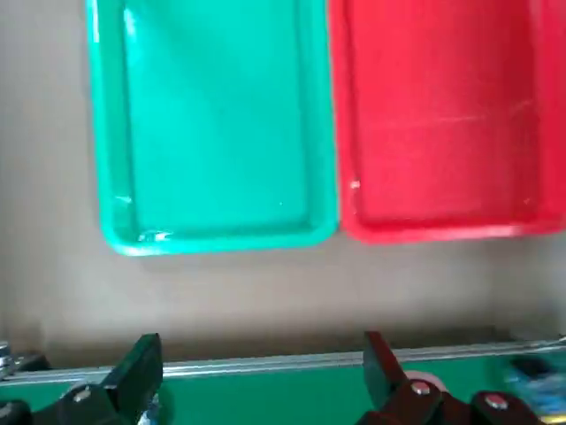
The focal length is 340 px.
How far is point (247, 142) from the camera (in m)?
0.400
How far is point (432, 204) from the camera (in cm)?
39.8
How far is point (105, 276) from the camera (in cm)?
40.7
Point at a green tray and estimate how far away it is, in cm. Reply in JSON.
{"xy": [213, 105], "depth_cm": 40.0}
